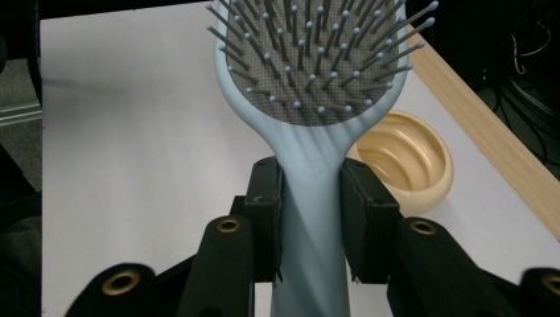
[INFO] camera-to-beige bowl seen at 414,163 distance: 11.1 inches
